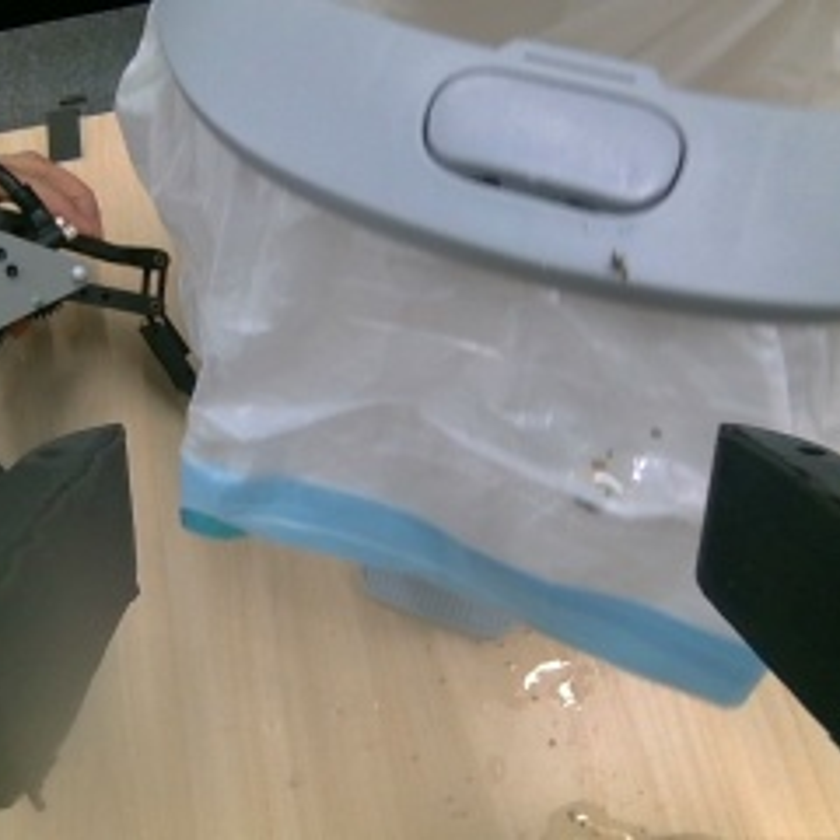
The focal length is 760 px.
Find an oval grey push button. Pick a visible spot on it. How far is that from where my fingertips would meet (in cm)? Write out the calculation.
Where the fingertips would meet: at (408, 463), depth: about 11.2 cm
Oval grey push button: at (568, 145), depth: about 12.1 cm
Ahead = object depth - fingertip depth = 12.1 - 11.2 = 0.9 cm
Right of the fingertips: about 2.6 cm
Down from the fingertips: about -5.0 cm
Distance = sqrt(ahead^2 + right^2 + down^2) = sqrt(0.9^2 + 2.6^2 + (-5.0)^2) = 5.7 cm
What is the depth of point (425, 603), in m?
0.307
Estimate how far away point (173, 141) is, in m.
0.164
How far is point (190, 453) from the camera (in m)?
0.192
